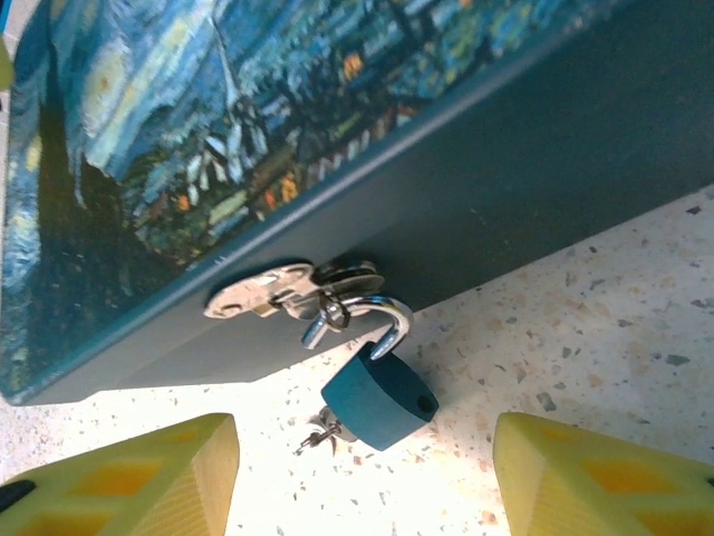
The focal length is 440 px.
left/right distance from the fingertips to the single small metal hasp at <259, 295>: Left: 0.018 metres
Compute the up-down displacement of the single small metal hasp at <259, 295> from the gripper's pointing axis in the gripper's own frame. Up: 0.036 metres
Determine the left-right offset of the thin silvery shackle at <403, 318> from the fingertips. Right: 0.008 metres
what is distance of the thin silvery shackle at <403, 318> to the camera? 0.093 metres
